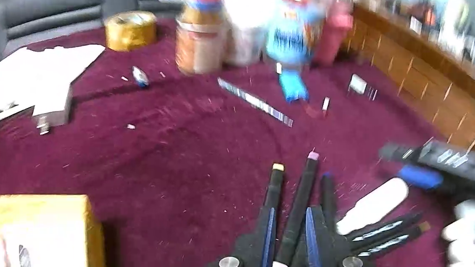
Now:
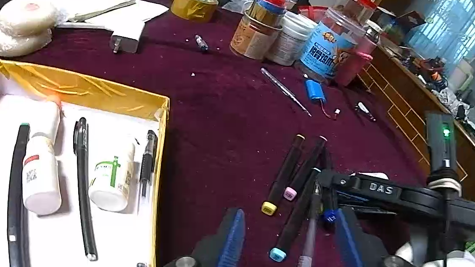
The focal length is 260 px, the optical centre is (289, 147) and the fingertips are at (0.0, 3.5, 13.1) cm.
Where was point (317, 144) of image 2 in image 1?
[306, 170]
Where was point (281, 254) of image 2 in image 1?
out of view
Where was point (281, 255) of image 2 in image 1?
out of view
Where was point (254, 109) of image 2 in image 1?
[215, 146]
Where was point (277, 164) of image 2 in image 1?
[253, 225]
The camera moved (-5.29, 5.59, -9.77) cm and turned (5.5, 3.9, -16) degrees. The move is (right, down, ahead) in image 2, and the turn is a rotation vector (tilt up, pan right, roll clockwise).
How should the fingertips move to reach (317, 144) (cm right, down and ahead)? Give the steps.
In image 1: (306, 170)
Lens distortion: small
With the camera's turn undone = (306, 170) rotated by (-5.5, -3.9, 16) degrees = (278, 196)
Parallax in y = 196 - 144 = 52 px
Pixels from centre = 196 - 147 = 49 px
Depth = (focal length * move down - pixels from centre * move ahead) / parallax = (260 * 5.59 - 49 * (-9.77)) / 52 = (1453.4 - (-478.73)) / 52 = 1932.13 / 52 = 37.2 cm
Right of the camera = (x - centre x) * depth / focal length = (317 - 289) * 37.2 / 260 = 4.0 cm
Down from the camera = (y - centre y) * depth / focal length = (144 - 147) * 37.2 / 260 = -0.4 cm
From the fingertips = (right, down, depth) - fingertips = (4.0, -0.4, 37.2) - (0.0, 3.5, 13.1) = (4.0, -3.9, 24.1) cm
If I closed now, would that point be between the fingertips? no
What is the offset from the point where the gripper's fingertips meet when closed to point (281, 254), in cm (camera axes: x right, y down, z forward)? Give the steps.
In image 1: out of view, so can't triangulate
Depth ≈ 22.0 cm
Right of the camera ≈ -0.7 cm
Down from the camera ≈ 9.6 cm
From the fingertips = (right, down, depth) - fingertips = (-0.7, 9.6, 22.0) - (0.0, 3.5, 13.1) = (-0.7, 6.1, 8.9) cm
If I closed now, would that point be between the fingertips? no
